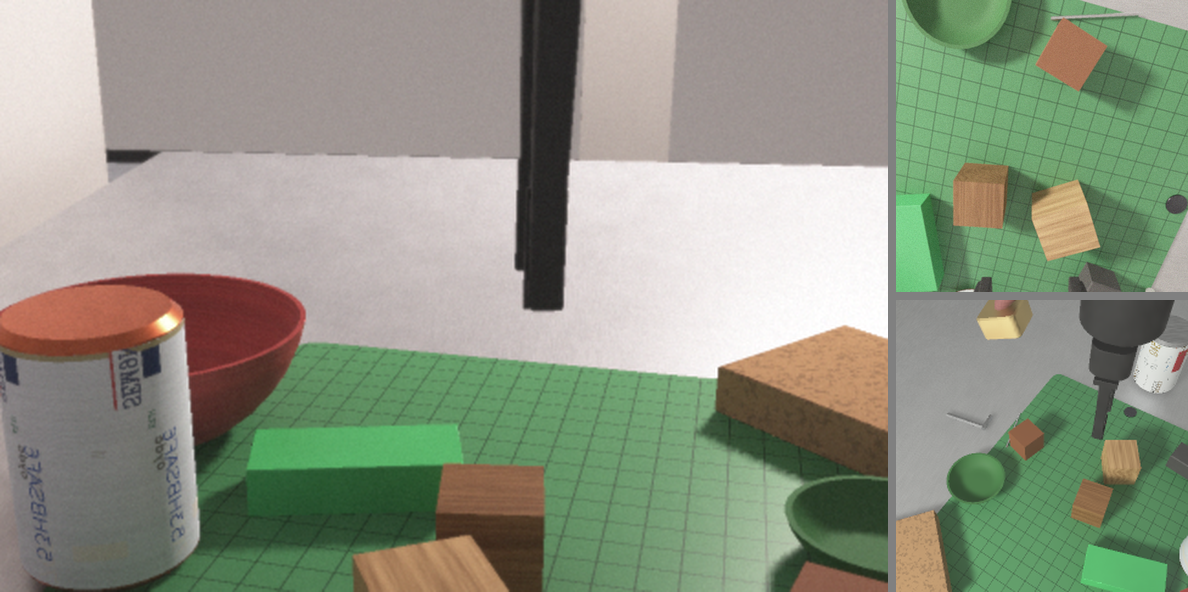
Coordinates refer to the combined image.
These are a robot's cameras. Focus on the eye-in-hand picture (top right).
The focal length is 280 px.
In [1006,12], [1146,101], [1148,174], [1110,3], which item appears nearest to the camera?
[1006,12]

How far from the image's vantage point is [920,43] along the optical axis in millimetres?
228

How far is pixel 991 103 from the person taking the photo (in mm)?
245

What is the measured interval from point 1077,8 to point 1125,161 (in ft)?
0.47

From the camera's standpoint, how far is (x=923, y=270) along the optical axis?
0.27 m

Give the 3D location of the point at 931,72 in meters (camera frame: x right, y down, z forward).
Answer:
(-0.096, -0.064, 0.235)

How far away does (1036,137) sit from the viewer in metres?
0.26

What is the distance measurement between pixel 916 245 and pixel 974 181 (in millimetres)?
100

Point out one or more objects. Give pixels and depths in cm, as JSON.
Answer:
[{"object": "coin", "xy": [1176, 204], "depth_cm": 27.9}, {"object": "block", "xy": [1063, 221], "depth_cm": 22.9}, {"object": "cube", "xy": [980, 195], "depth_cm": 22.5}]

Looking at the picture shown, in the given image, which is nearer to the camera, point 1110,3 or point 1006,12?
point 1006,12

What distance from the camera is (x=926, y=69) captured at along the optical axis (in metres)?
0.23

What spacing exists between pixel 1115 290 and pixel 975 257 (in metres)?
0.15

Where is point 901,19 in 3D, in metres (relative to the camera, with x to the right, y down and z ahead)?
(-0.116, -0.104, 0.222)

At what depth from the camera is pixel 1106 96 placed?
247mm

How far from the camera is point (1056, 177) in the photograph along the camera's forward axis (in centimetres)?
26.9

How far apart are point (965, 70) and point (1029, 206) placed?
0.469 feet

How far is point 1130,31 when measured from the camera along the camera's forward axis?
232mm
